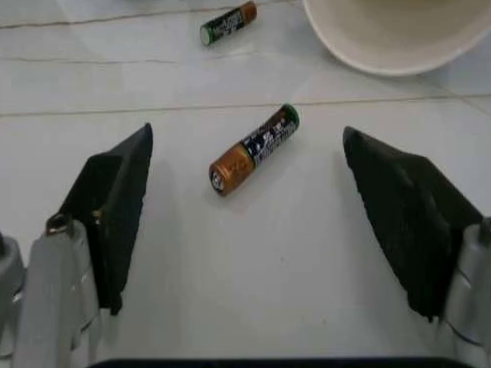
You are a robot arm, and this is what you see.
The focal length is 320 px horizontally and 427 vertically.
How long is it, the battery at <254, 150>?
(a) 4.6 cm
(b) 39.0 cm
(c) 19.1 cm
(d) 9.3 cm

a

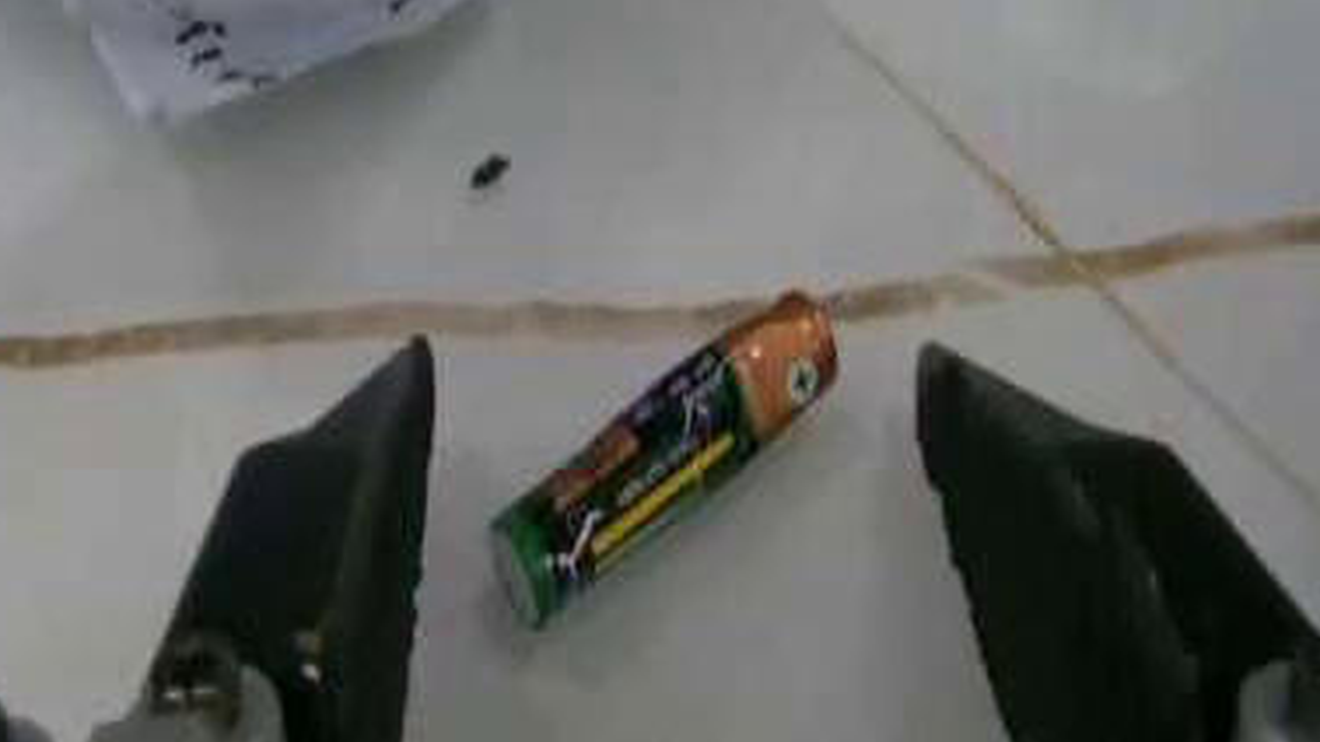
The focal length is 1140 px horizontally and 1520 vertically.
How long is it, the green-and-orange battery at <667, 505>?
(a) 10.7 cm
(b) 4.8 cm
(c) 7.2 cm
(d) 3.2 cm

b

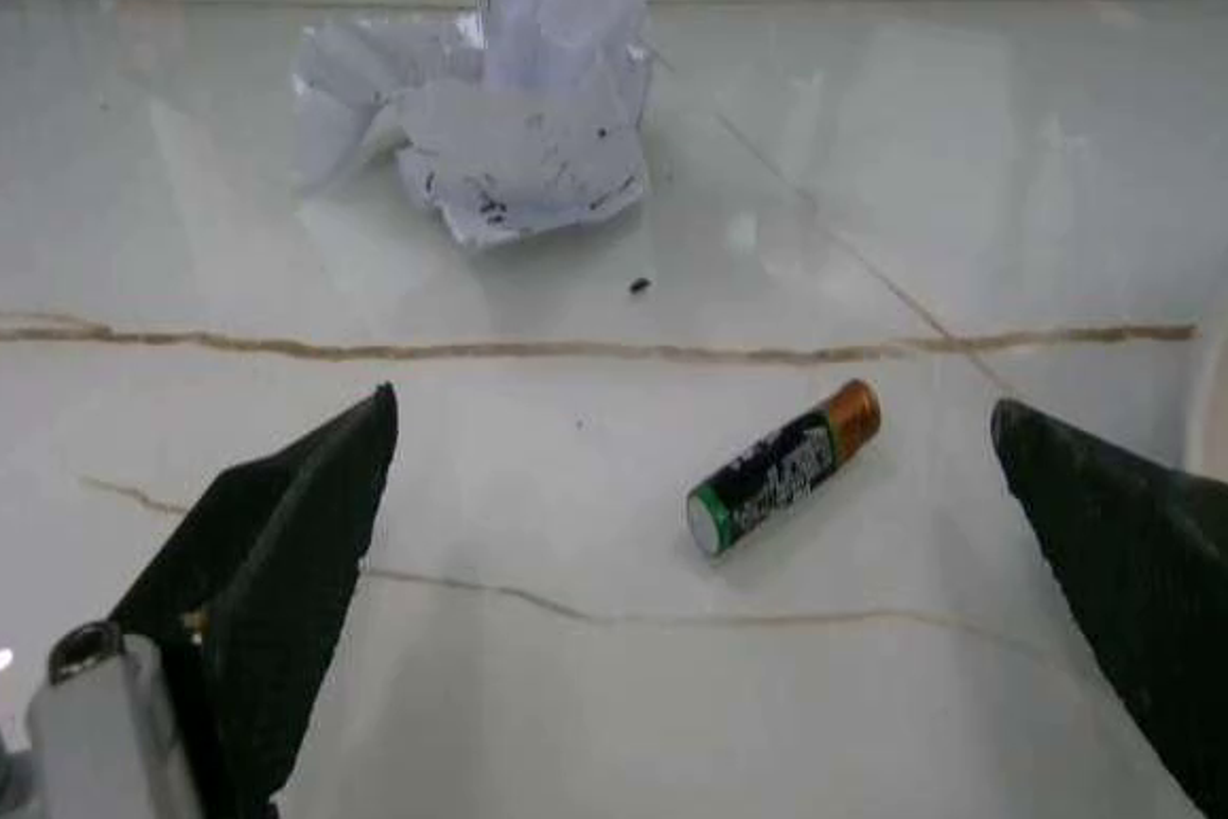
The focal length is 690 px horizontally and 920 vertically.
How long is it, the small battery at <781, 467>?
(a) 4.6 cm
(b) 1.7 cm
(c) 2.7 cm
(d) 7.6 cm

a

